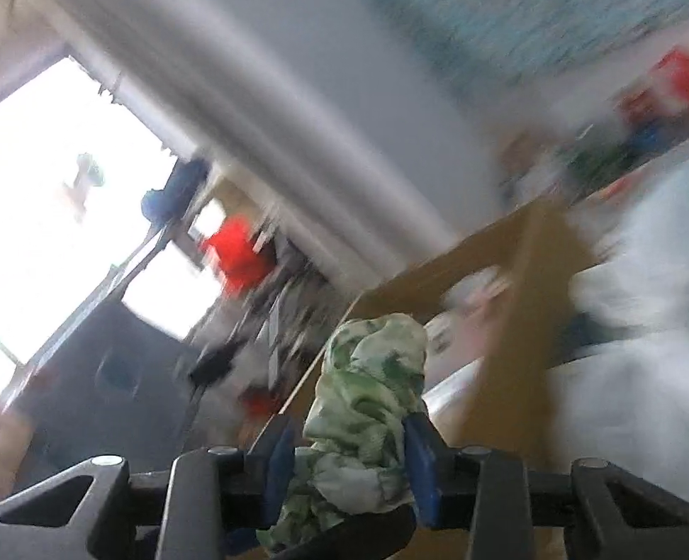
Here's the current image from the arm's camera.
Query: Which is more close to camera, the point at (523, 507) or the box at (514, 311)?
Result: the point at (523, 507)
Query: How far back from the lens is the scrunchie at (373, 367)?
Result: ~15.5 cm
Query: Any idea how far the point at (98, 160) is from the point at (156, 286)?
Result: ~90.0 cm
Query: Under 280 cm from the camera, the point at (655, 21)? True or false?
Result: true
